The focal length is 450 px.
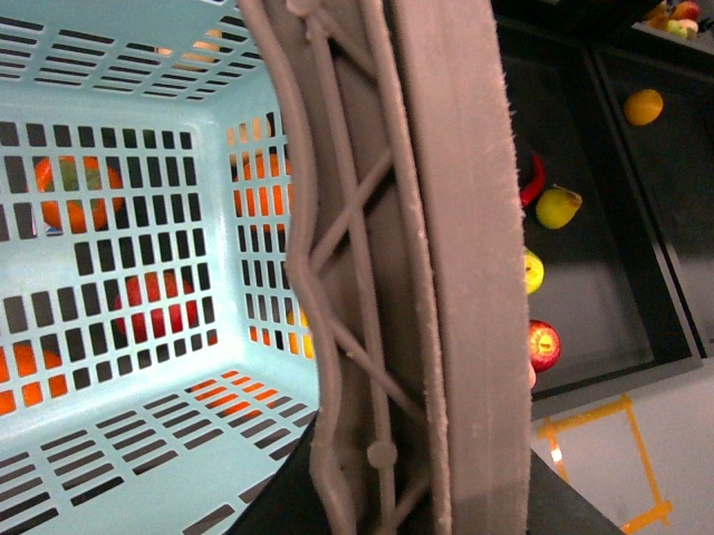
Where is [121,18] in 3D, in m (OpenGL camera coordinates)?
(-0.105, 0.114, -0.197)

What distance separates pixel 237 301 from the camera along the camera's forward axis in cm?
34.1

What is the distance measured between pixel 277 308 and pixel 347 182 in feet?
0.83

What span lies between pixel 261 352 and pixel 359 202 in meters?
0.28

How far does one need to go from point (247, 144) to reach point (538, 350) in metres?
0.52

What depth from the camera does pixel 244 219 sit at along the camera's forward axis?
12.68 inches

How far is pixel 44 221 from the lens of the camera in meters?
0.27

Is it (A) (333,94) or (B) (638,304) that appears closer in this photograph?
(A) (333,94)

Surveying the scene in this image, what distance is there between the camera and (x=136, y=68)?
24.7 centimetres

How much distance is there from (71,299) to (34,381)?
54 millimetres

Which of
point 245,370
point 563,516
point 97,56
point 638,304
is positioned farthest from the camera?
point 638,304

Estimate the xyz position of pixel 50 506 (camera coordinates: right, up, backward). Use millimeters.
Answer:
(-148, -113, -213)

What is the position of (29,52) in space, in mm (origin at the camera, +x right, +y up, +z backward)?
(-156, 105, -211)

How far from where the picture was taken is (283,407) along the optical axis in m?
0.28

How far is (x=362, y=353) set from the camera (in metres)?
0.07

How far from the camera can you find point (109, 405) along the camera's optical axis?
29.5 cm

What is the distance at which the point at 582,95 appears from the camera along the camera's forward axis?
0.97m

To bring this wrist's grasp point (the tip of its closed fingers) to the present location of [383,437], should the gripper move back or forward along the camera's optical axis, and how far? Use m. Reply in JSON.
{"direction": "back", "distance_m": 0.032}

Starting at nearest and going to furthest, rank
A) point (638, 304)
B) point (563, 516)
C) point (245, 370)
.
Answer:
1. point (563, 516)
2. point (245, 370)
3. point (638, 304)

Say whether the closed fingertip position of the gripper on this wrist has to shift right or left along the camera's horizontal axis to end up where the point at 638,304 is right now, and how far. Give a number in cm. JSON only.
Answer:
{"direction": "right", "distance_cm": 56.2}

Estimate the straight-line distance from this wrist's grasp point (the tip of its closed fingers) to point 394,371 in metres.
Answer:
0.03

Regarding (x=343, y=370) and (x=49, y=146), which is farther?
(x=49, y=146)

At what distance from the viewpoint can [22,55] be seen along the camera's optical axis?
0.21 metres

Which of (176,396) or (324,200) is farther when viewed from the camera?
(176,396)

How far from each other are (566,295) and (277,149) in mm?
678

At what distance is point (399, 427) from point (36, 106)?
296 millimetres

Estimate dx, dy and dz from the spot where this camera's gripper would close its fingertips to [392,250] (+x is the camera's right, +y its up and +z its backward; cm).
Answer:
(-0.3, 2.5, 3.0)
